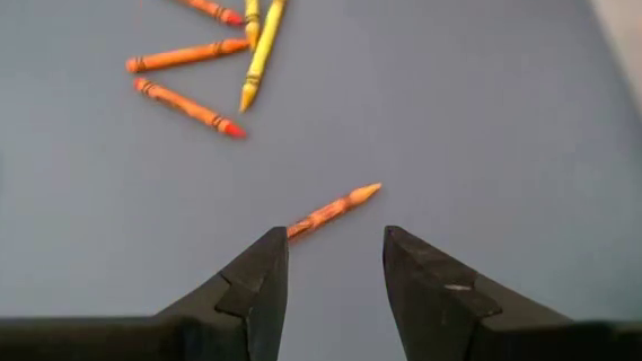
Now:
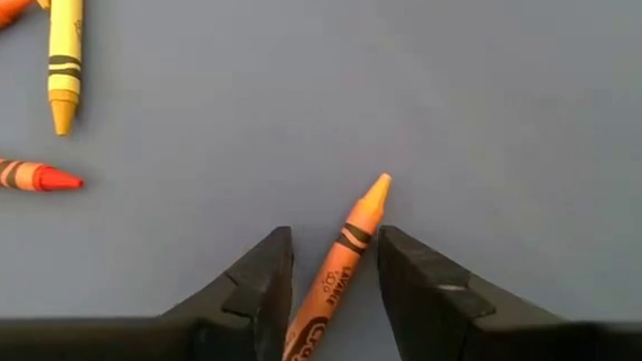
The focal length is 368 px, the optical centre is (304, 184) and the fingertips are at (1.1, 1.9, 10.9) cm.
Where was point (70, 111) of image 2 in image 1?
[250, 101]
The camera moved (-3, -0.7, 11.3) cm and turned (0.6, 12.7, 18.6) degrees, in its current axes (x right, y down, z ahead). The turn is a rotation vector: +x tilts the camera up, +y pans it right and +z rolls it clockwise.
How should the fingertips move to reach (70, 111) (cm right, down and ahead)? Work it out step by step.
In image 1: (250, 101)
Lens distortion: small
Corrected for the turn = (250, 101) rotated by (-0.6, -12.7, -18.6) degrees = (139, 136)
Parallax in x = 139 - 70 = 69 px
Pixels from centre = 139 - 304 = -165 px
Depth = (focal length * move right - pixels from centre * move ahead) / parallax = (368 * (-3) - (-165) * 11.3) / 69 = (-1104 - (-1864.5)) / 69 = 760.5 / 69 = 11.0 cm
Right of the camera = (x - centre x) * depth / focal length = (70 - 304) * 11.0 / 368 = -7.0 cm
Down from the camera = (y - centre y) * depth / focal length = (111 - 184) * 11.0 / 368 = -2.2 cm
Offset = (right, down, depth) - fingertips = (-7.0, -2.2, 11.0) - (1.1, 1.9, 10.9) = (-8.1, -4.1, 0.1) cm
If I closed now, would that point be between the fingertips? no
